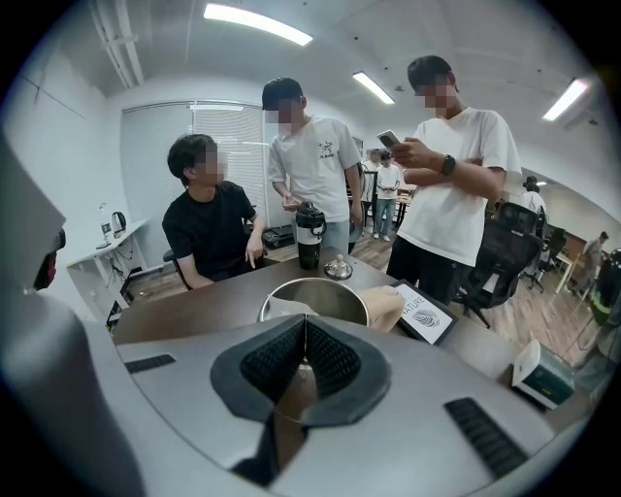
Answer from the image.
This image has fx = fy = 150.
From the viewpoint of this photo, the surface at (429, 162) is 35 cm away.
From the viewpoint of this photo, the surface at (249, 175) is 225 cm away.
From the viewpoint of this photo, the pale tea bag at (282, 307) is 14 cm away.
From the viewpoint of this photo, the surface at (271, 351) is 7 cm away.
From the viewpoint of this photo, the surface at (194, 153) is 41 cm away.
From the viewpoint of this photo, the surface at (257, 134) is 207 cm away.
